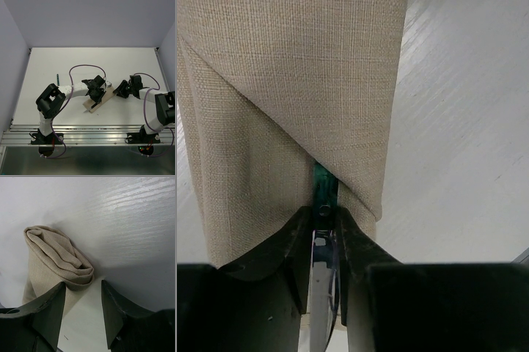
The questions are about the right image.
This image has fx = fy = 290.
The vector from the spot at column 342, row 257 to the case located at column 288, row 88 has a length of 0.061 meters.
Of the utensil located at column 323, row 183 and the spot at column 450, row 115, the camera is closer to the utensil located at column 323, row 183.
Out of the case located at column 288, row 88 and the spot at column 505, row 120, the one further from the camera is the spot at column 505, row 120.
